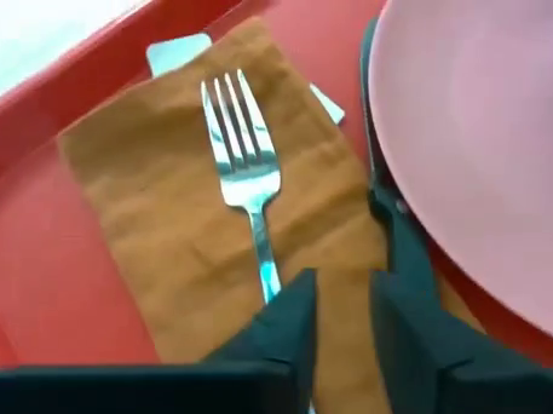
In this image, the napkin seen at (206, 206) sits on the gripper's left.
Depth aside, aligning with the fork seen at (242, 170) needs a move of 4.3 centimeters left and 1.6 centimeters up.
In the photo, the tray seen at (19, 254) is found to the left of the gripper.
To line the gripper up with the napkin seen at (206, 206) in its own frame, it must move 0.1 centimeters up.
Along the gripper's pointing direction, the napkin seen at (206, 206) lies ahead of the fingertips by 7.3 centimeters.
